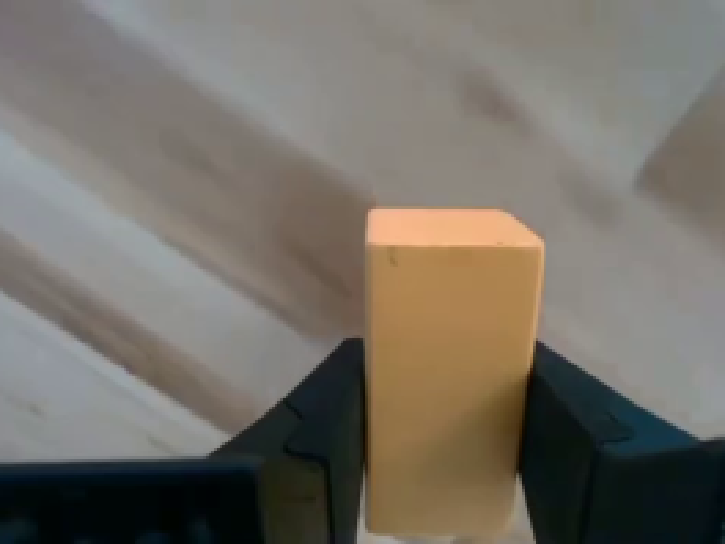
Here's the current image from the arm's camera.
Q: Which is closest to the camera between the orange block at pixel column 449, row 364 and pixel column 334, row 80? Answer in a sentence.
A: The orange block at pixel column 449, row 364 sits closer.
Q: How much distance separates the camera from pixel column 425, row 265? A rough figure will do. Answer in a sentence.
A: It's about 81 millimeters away.
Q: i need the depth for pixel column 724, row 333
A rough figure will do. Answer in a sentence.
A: The camera is 136 millimeters from pixel column 724, row 333.
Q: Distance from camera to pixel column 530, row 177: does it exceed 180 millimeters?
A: No.
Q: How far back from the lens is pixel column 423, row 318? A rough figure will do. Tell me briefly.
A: Looks like 83 millimeters.
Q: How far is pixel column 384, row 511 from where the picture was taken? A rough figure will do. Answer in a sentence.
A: I'd say 95 millimeters.
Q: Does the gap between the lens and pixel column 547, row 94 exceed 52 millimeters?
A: Yes.
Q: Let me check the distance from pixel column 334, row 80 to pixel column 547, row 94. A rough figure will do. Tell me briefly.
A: Estimated: 56 millimeters.
